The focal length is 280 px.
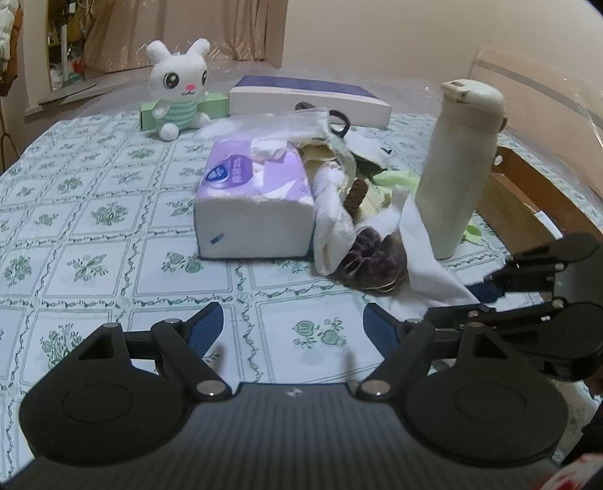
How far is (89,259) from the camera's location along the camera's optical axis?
218 mm

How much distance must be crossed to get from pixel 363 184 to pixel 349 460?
26.3 centimetres

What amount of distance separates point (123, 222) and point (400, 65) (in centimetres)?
159.0

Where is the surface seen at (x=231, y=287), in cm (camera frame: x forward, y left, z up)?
(22.1, 5.0, -3.9)

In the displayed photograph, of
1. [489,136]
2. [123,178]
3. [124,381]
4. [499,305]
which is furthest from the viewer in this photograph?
[123,178]

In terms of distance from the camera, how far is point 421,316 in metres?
0.211

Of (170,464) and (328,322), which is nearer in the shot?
(170,464)

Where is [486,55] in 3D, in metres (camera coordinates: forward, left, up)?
(1.172, -1.221, 1.161)

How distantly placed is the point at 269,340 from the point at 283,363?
2.0 cm

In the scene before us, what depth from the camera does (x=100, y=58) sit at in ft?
4.501

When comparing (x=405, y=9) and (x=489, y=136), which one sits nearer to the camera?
(x=489, y=136)

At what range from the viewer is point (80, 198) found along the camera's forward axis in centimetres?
28.7

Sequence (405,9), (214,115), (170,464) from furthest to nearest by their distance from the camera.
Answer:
1. (405,9)
2. (214,115)
3. (170,464)

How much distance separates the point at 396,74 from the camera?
1.306m

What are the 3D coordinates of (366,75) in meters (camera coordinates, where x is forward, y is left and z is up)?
(1.290, -0.389, 0.875)

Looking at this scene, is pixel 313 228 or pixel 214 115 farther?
pixel 214 115

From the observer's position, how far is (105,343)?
0.077 m

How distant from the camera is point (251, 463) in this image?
3.8 cm

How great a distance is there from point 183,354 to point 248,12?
6.897ft

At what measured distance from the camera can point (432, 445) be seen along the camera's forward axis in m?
0.039

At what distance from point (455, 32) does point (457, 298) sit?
1.811 metres

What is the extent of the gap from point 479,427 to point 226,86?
0.910 metres

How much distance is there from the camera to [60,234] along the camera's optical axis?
236 mm
